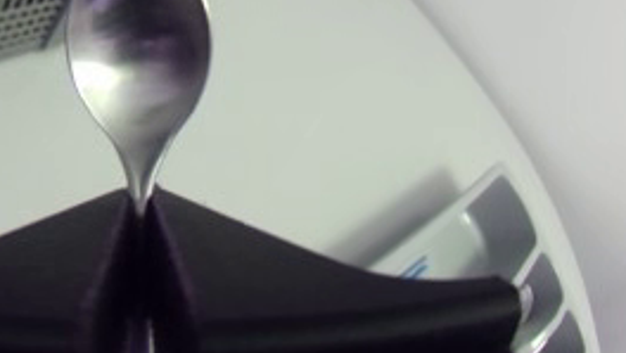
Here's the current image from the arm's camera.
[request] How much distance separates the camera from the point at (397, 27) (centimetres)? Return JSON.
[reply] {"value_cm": 62.0}
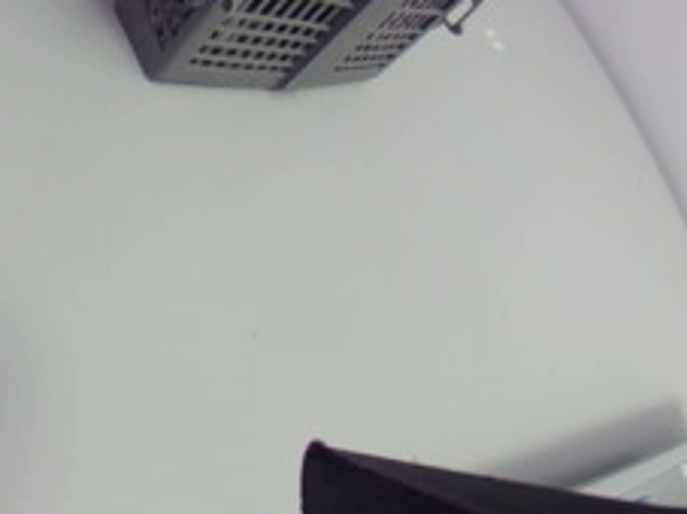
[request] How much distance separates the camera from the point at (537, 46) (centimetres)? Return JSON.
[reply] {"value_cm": 58.1}
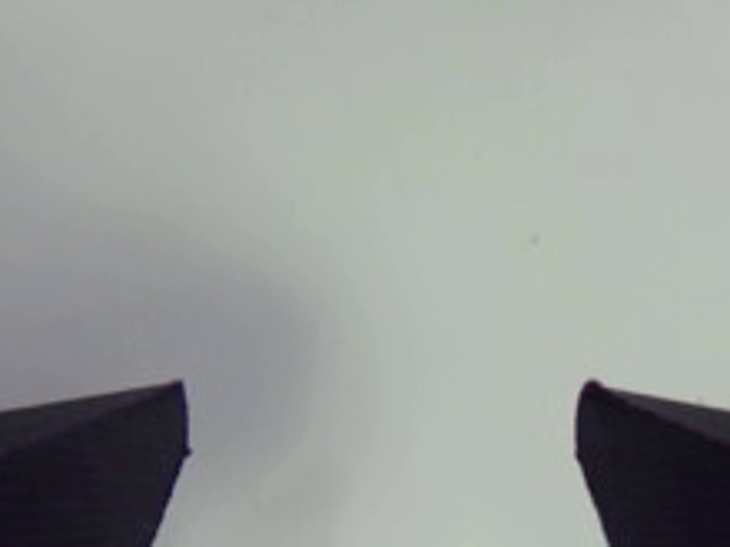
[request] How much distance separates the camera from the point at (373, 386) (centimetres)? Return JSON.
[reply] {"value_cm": 18.2}
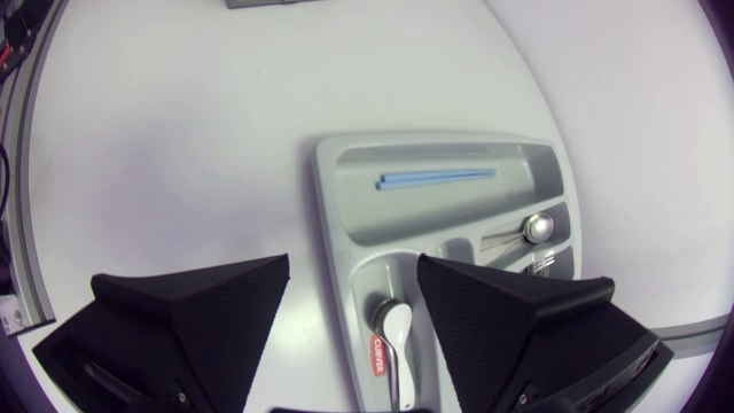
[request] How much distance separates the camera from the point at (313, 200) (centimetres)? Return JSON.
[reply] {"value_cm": 20.4}
